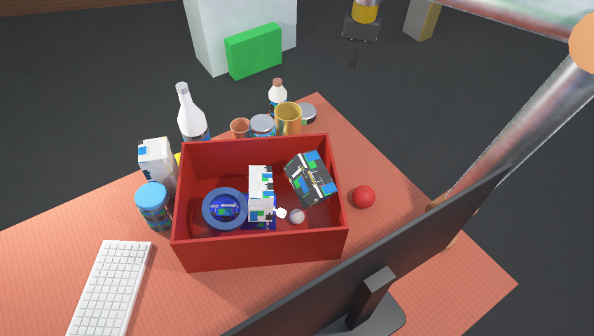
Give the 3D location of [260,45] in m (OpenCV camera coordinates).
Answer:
(-0.232, -0.770, 2.260)

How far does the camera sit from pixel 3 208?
173.6 centimetres

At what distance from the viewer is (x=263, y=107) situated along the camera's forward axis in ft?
7.220

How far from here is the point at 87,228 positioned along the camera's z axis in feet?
3.257

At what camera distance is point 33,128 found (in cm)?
205.7

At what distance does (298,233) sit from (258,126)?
1.263 ft

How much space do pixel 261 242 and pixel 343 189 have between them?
1.185 ft

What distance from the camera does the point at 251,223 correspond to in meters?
0.968

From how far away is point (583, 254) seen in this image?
5.411ft

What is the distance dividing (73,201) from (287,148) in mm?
642

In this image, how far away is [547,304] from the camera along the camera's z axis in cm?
150.8

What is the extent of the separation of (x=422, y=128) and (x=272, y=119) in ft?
4.356

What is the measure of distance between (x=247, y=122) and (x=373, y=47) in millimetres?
1789

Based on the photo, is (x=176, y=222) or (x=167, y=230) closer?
(x=176, y=222)

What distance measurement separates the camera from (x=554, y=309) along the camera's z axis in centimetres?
149.5

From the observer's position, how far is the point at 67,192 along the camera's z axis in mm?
1799

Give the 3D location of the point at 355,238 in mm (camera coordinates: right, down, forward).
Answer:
(162, 194, 991)

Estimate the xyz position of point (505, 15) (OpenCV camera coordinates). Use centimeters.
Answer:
(31.4, -23.1, 54.0)

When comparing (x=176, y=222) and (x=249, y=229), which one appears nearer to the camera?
(x=176, y=222)

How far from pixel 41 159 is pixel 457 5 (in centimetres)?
211.6
